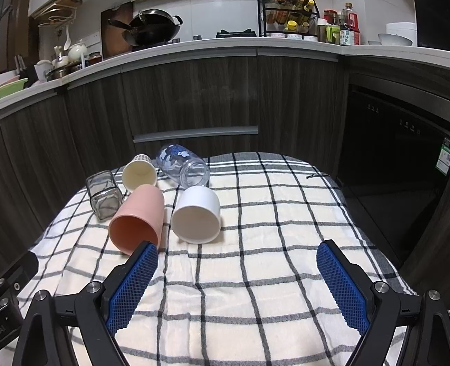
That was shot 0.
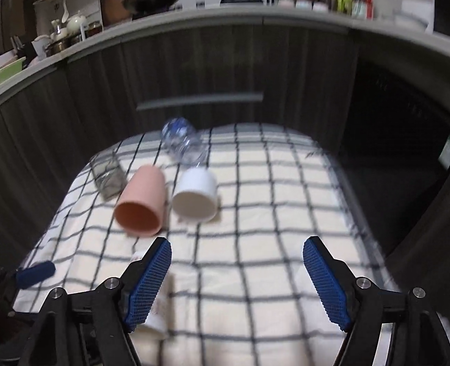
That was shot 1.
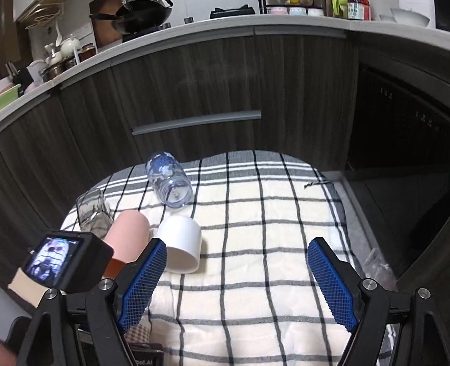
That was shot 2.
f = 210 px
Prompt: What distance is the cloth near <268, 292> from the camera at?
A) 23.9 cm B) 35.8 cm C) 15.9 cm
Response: A

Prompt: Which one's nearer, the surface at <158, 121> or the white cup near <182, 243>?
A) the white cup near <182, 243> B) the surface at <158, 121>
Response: A

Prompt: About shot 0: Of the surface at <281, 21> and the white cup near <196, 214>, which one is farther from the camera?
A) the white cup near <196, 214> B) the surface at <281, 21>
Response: B

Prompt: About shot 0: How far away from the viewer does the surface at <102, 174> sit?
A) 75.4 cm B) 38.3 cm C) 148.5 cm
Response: B

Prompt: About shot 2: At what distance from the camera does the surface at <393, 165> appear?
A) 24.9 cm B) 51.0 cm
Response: B

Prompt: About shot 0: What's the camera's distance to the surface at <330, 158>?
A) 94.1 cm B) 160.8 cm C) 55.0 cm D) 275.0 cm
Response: A

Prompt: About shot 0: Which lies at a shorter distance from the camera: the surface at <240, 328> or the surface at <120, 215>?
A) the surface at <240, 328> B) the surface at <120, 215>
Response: A

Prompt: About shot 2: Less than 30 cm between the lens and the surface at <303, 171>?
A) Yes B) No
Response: B

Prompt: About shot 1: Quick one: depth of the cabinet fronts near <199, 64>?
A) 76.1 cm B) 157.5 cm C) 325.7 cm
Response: A

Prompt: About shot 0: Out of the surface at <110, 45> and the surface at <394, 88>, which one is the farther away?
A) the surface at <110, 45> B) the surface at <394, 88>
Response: A

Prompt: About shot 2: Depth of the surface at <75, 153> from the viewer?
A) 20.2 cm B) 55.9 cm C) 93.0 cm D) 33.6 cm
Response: C

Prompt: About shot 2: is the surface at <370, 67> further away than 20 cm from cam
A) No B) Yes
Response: B

